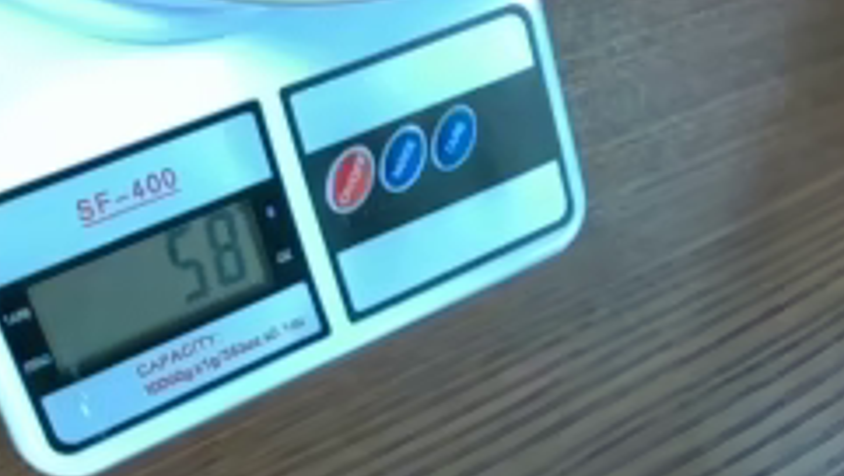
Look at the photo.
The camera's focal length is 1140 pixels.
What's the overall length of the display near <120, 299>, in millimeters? 49 millimeters
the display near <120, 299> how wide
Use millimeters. 20 millimeters
